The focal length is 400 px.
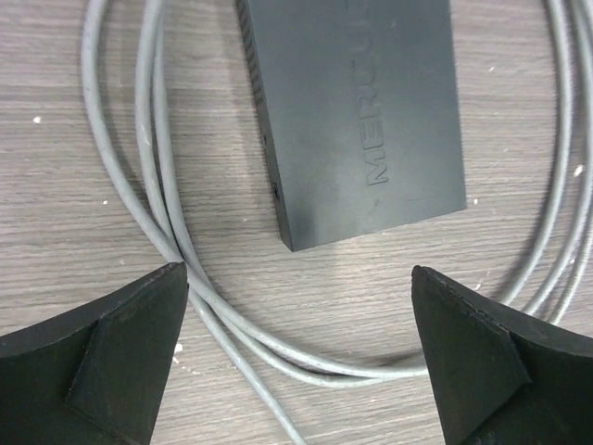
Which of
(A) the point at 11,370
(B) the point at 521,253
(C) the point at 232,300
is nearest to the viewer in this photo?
(A) the point at 11,370

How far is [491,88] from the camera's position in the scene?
23.3cm

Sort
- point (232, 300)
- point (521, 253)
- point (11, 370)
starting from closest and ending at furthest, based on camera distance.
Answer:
1. point (11, 370)
2. point (232, 300)
3. point (521, 253)

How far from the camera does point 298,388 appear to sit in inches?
9.30

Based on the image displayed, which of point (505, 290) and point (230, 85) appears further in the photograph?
point (505, 290)

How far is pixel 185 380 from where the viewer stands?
218mm

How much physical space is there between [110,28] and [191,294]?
13.0 cm

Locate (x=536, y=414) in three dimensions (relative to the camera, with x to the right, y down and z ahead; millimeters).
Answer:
(42, 33, 68)

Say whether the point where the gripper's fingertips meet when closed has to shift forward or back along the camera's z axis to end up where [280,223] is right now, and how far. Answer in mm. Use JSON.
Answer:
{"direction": "forward", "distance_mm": 61}

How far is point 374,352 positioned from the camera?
24.5 cm

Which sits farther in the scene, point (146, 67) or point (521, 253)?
point (521, 253)

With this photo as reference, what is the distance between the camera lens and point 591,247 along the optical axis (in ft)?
0.900

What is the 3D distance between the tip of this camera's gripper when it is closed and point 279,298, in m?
0.078

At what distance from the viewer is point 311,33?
0.179m

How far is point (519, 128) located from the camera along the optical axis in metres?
0.243

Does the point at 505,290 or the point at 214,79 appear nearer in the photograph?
the point at 214,79

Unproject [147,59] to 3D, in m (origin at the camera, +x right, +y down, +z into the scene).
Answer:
(-0.068, -0.074, 0.184)

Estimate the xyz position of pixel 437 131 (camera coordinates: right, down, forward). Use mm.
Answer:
(72, -46, 202)

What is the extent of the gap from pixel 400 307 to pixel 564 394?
18.6 centimetres

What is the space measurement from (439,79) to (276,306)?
0.146m

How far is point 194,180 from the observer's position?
0.659 ft

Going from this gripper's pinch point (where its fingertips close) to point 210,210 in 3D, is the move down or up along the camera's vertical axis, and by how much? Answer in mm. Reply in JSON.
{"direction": "up", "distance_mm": 25}

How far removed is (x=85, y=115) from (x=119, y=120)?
0.014 meters

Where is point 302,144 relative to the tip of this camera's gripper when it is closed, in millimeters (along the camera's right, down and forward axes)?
(2, -55, 37)

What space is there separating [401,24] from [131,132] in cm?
13.8

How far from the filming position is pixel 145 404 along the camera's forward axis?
11.1 centimetres

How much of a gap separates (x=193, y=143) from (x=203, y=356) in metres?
0.114
